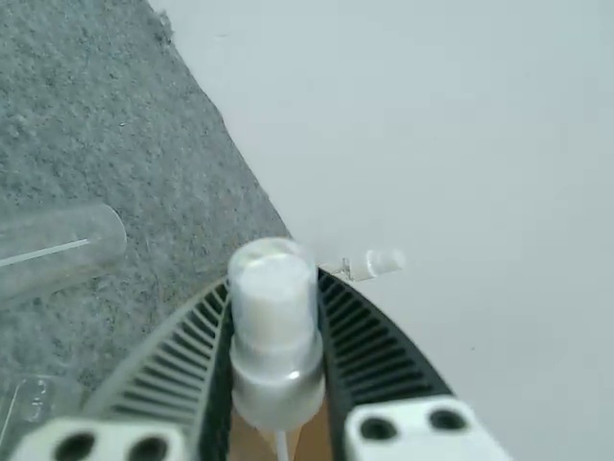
> Tell me the distance from the camera to the spot at [185, 150]. Answer in centimeters. No need to be exact. Digits only.
41
> Give me the depth of the spot at [436, 251]. Answer in centimeters. No need to be exact. Digits only.
52
> Where along the depth axis is the spot at [433, 104], counting from the camera (centimeters)? No need to be exact. Digits only.
45
> I wonder if the spot at [347, 378] is further away from the camera than the spot at [440, 250]. Write 1 for yes and 0 for no.
0
> What's the z-distance of the spot at [295, 116] from the camera (centimeters)? No need to be exact. Digits only.
48
> Checking: how far is the spot at [436, 251] from the spot at [347, 378] (centimeters)? No need to be exact. Digits only.
45
> If you stretched a string from the spot at [295, 116] straight to the spot at [433, 104], how long would it be (centimeters)? No need to be exact. Digits only.
15
> Work out how far the spot at [244, 327] is from the camera's viewpoint. Answer in centimeters. No need to be exact. Digits only.
11
